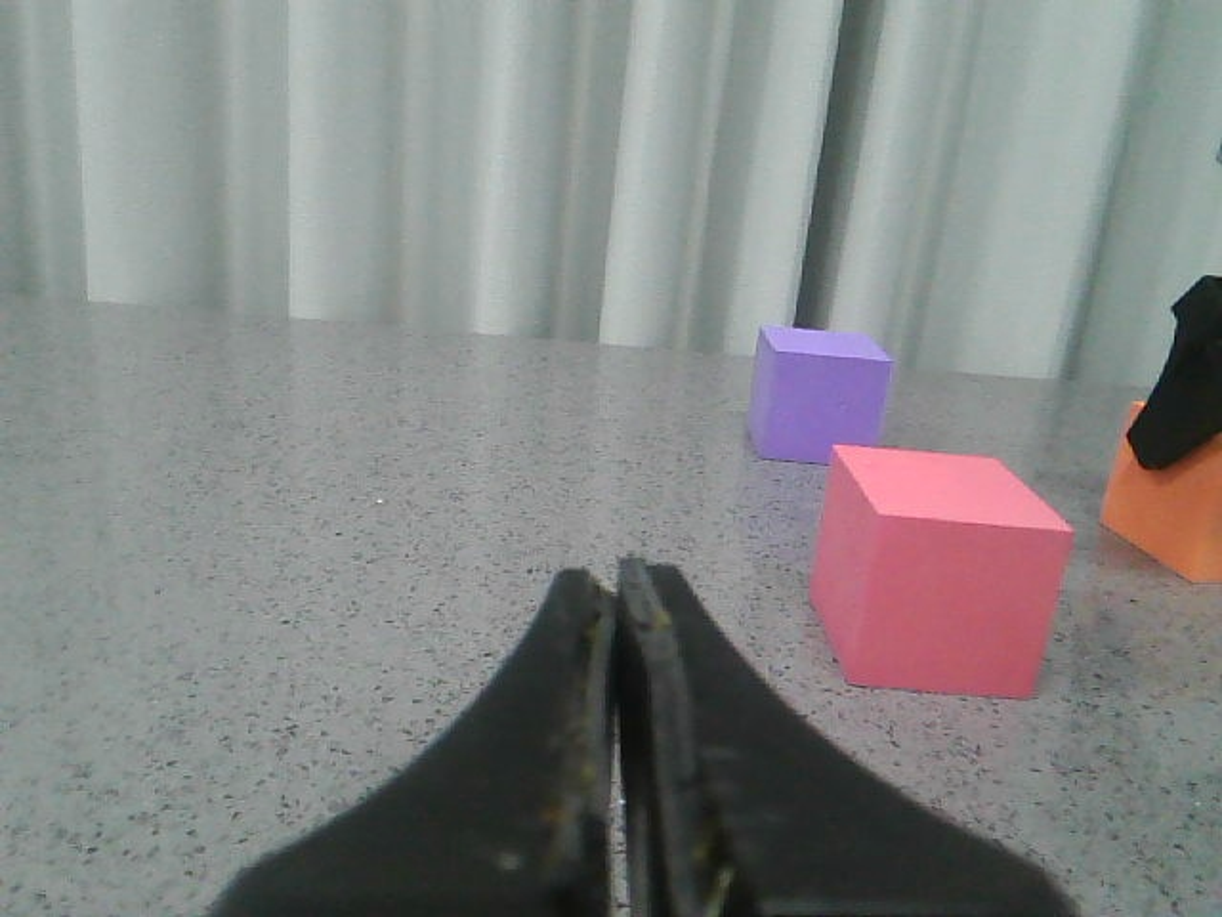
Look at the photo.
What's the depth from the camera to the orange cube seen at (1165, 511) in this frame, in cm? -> ~41.6 cm
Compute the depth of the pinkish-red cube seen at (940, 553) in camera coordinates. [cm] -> ~28.6 cm
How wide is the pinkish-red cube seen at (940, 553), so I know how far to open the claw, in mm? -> ~82 mm
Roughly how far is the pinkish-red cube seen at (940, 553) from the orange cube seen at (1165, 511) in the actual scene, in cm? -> ~19.4 cm
